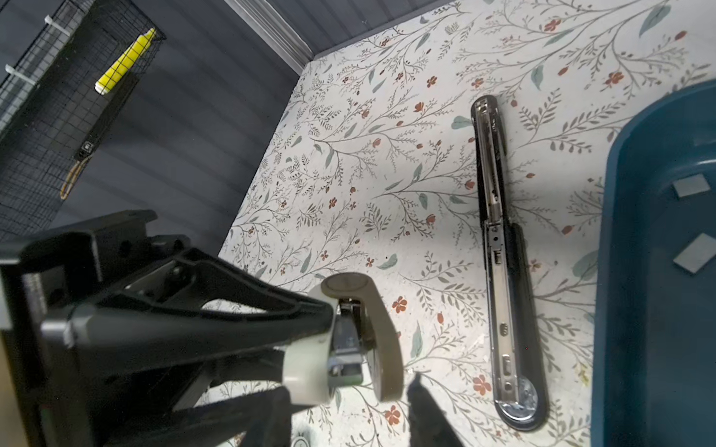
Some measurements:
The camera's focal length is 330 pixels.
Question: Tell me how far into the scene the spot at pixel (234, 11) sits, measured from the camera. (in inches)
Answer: The camera is 27.6 in from the spot at pixel (234, 11).

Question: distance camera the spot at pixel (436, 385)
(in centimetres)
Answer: It's roughly 29.5 cm from the lens.

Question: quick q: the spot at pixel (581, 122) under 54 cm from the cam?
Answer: yes

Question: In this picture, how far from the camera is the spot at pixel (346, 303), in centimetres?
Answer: 14.7 cm, roughly.

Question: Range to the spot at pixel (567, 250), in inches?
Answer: 10.7 in from the camera.

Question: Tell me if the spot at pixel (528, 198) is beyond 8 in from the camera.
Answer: yes

